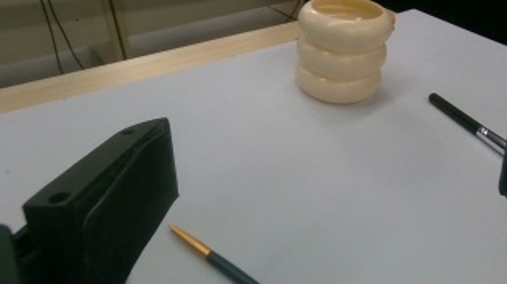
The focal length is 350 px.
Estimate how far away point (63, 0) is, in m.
1.25
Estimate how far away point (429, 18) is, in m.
0.65
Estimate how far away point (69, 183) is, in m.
0.06
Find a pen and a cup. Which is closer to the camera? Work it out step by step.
Pen: pixel (214, 259), depth ≈ 23.1 cm
Cup: pixel (347, 23), depth ≈ 34.5 cm
Depths: 23.1 < 34.5
Closer: pen
